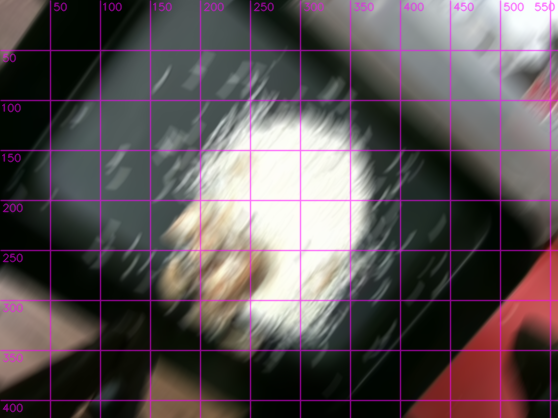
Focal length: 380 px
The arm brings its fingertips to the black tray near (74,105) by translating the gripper 5.5 inches left, 1.3 inches up and 5.5 inches forward.
